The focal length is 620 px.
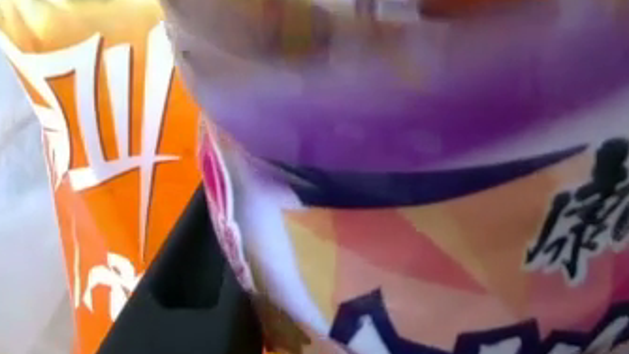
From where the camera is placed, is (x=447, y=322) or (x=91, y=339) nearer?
(x=447, y=322)

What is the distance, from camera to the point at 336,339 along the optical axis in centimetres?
7.1

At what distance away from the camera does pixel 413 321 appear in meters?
0.066

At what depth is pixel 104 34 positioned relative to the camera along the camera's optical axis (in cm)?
12.2

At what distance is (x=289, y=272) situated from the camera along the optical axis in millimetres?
70

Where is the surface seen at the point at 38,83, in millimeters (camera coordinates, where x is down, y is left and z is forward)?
(-19, 55, 128)

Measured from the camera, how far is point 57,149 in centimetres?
13.8

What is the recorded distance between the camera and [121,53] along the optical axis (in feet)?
0.409

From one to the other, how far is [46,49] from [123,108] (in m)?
0.018

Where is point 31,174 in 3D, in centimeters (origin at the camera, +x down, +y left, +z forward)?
(-0.1, 8.9, 20.3)

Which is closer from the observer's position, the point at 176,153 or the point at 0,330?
the point at 176,153

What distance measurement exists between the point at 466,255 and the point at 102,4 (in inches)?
3.50

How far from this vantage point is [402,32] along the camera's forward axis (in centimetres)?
5.1

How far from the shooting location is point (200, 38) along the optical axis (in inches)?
2.43

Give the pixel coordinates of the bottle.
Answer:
[484, 93]

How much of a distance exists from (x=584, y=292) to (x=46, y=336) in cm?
18.6

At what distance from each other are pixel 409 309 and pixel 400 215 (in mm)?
12

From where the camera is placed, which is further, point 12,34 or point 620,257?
point 12,34
